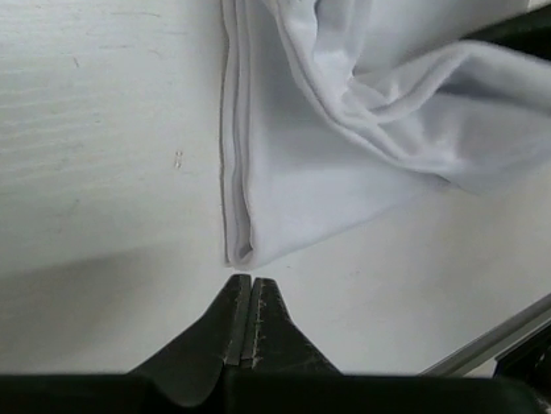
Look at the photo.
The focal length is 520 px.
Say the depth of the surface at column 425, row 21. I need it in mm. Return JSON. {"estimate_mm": 221}
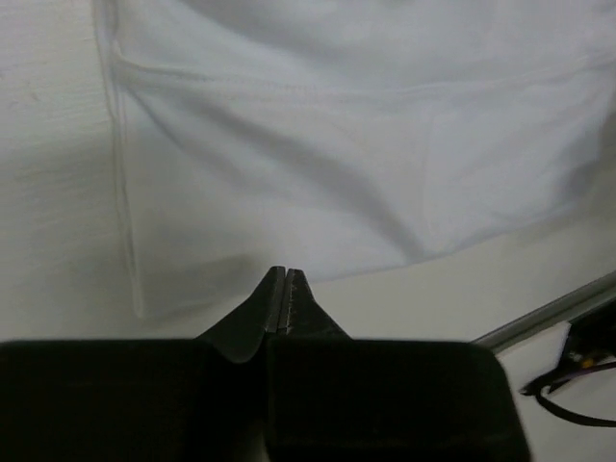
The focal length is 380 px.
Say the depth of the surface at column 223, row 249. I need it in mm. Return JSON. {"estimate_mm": 197}
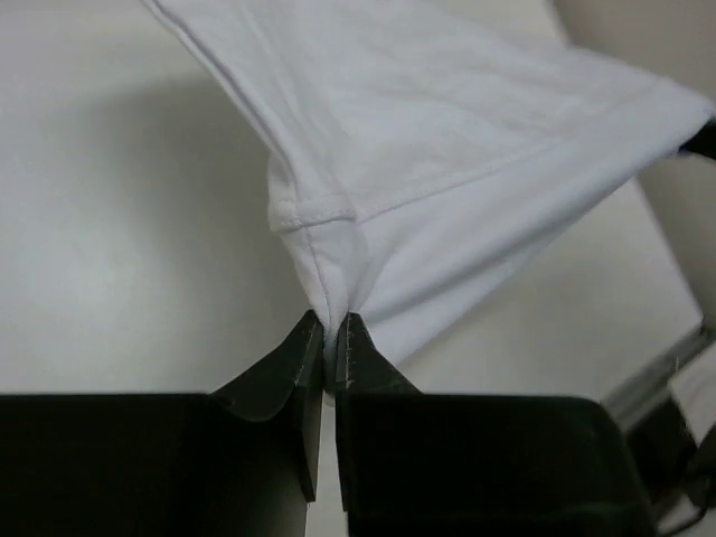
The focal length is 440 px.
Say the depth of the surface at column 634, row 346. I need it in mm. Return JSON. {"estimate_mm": 612}
